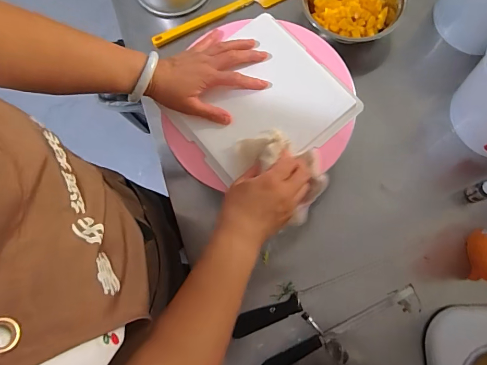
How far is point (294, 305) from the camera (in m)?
0.56
